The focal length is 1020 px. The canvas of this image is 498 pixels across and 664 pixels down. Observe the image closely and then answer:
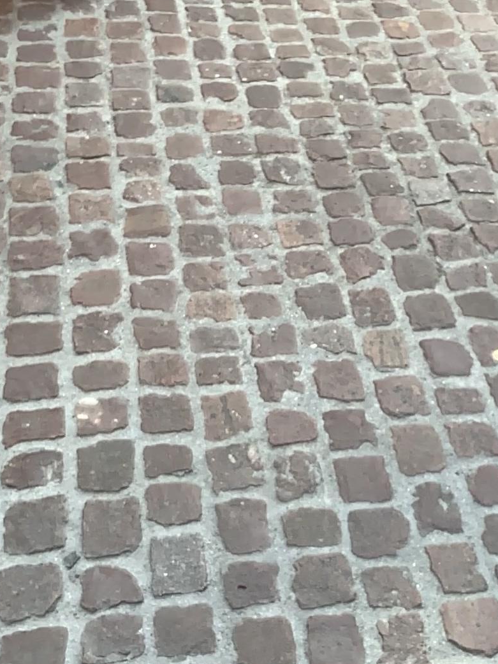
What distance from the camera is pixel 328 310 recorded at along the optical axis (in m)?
2.00

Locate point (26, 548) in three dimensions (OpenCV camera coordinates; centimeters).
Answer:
(-34, 34, 161)

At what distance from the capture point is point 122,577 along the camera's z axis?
5.15 ft

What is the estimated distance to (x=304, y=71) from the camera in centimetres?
263

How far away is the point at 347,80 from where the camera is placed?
2602 mm

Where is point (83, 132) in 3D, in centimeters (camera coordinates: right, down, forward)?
(-37, -45, 237)

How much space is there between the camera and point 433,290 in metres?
2.05

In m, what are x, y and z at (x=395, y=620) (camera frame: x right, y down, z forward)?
(0.22, 0.44, 1.52)

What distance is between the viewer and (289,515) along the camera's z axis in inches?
65.1

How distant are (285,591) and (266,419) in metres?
0.35

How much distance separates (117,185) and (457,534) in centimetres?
108

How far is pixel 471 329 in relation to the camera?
1.97 m

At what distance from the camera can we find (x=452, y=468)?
5.67ft

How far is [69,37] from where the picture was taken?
2.67 m
